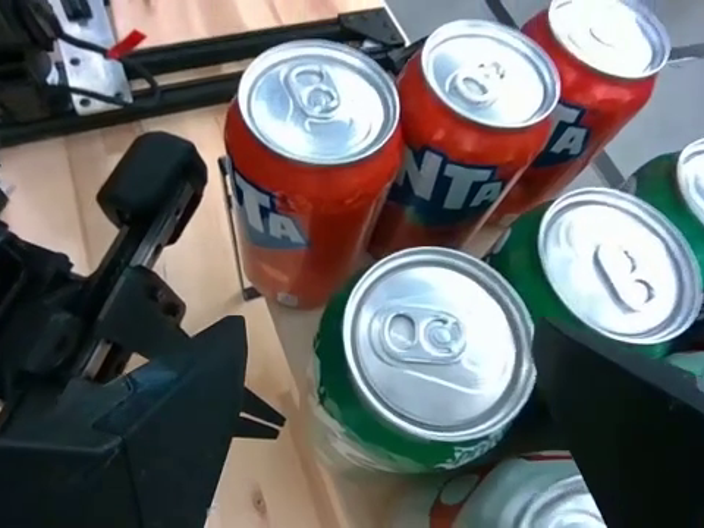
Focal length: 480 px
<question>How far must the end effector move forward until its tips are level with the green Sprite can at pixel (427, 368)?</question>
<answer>1.3 centimetres</answer>
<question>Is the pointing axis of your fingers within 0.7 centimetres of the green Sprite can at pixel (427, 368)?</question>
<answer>No</answer>
